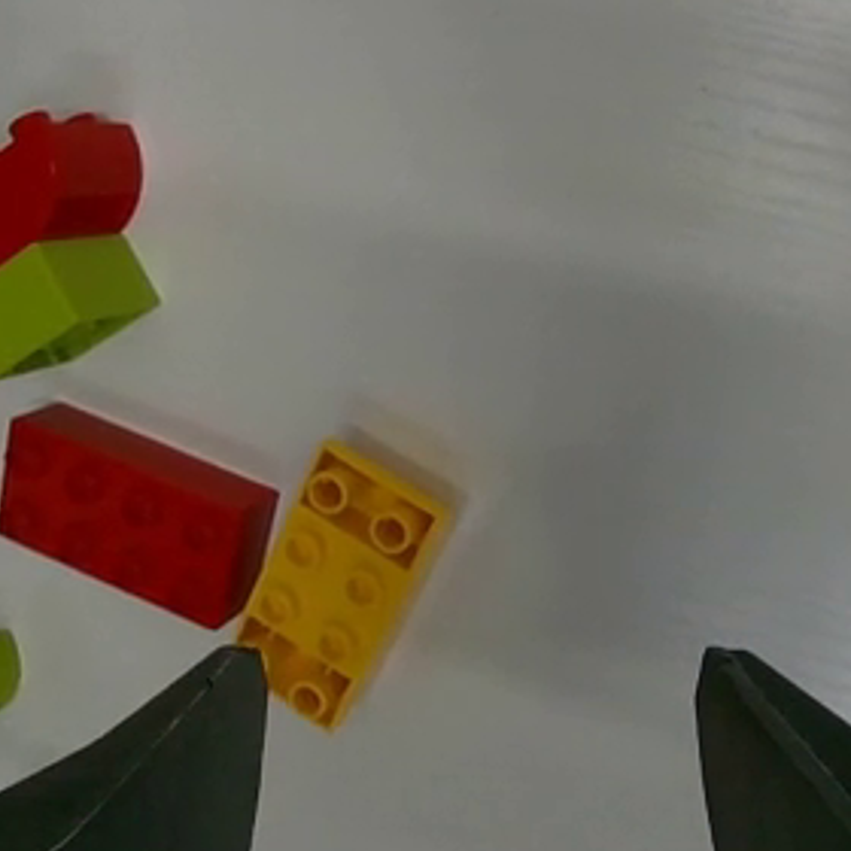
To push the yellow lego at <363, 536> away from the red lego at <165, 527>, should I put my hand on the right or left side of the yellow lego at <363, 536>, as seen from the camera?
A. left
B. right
A
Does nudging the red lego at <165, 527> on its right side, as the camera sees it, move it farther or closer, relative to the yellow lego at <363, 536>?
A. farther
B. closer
A
